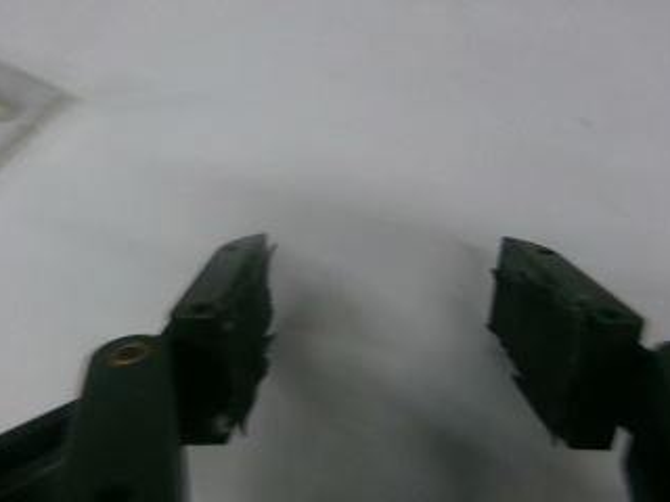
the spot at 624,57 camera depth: 6.2 inches.
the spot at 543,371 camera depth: 3.0 inches.
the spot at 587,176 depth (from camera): 5.3 inches.
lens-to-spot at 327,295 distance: 4.6 inches.
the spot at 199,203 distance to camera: 5.2 inches.
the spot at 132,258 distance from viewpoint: 4.9 inches.
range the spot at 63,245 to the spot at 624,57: 7.5 inches.
